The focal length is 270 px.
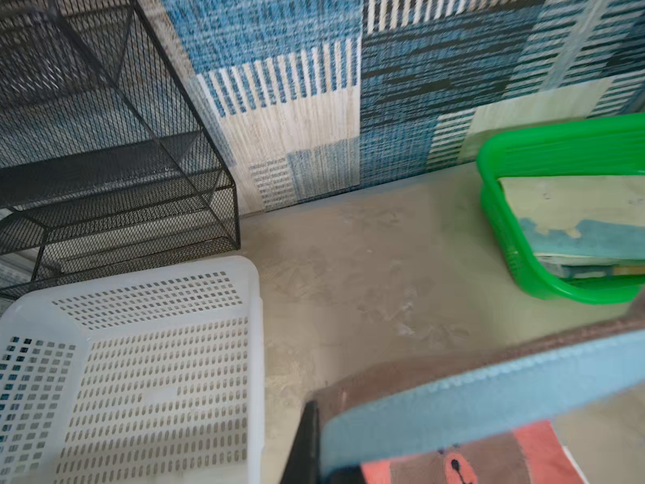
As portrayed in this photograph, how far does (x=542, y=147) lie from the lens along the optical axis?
44.4 centimetres

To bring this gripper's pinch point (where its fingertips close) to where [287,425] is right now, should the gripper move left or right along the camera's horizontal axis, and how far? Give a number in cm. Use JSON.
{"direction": "left", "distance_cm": 4.6}

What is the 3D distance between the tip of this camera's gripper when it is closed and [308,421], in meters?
0.016

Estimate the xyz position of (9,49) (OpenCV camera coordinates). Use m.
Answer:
(-0.187, -0.108, 0.159)

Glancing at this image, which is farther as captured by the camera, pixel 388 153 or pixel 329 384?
pixel 388 153

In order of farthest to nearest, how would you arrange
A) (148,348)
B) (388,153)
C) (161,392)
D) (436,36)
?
(388,153) → (148,348) → (161,392) → (436,36)

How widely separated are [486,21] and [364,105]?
184mm

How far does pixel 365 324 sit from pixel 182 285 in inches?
10.65

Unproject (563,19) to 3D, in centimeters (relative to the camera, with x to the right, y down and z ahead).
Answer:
(34.1, -29.3, 37.2)

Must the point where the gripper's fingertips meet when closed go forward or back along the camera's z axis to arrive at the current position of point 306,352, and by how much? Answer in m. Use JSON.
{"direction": "forward", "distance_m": 0.307}

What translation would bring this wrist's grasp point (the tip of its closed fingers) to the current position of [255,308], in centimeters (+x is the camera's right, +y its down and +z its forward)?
(-8.0, 2.6, 23.4)

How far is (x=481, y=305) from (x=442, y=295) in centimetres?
5.7

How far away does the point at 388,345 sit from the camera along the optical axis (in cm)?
39.6

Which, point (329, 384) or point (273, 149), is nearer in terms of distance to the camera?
point (329, 384)

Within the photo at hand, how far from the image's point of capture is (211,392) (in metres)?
0.383

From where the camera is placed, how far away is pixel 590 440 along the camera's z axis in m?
0.327

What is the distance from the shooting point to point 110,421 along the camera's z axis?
37.9 cm

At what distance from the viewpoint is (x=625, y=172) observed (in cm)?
48.5

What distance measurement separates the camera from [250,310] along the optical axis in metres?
0.333

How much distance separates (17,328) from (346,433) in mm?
506

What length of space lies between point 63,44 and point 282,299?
35.8 centimetres

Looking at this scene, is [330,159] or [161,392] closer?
[161,392]

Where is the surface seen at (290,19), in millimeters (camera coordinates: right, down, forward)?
(-37, -241, 306)

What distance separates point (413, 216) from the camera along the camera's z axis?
49.4 centimetres

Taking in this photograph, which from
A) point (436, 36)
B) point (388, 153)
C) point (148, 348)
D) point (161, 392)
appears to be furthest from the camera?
point (388, 153)

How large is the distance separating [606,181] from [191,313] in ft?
2.238

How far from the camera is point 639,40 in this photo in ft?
1.381
